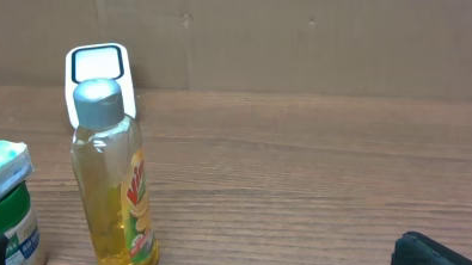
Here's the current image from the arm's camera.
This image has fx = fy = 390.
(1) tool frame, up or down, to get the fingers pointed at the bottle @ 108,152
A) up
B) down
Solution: B
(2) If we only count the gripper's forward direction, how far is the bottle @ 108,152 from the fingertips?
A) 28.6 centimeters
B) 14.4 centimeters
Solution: B
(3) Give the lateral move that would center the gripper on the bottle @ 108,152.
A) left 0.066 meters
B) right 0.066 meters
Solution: A
